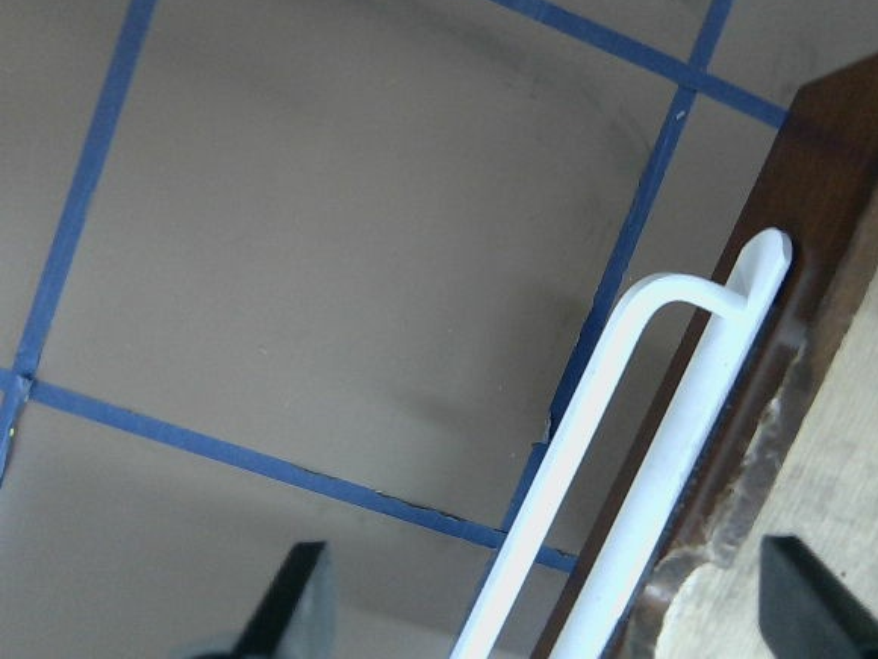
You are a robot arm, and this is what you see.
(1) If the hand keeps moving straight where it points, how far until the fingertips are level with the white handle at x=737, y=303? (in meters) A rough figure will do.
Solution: 0.04 m
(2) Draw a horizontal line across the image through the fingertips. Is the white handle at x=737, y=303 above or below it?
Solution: above
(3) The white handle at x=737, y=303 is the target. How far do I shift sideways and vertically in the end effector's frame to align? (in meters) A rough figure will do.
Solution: 0.06 m right; 0.05 m up
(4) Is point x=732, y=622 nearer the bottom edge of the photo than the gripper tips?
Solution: yes
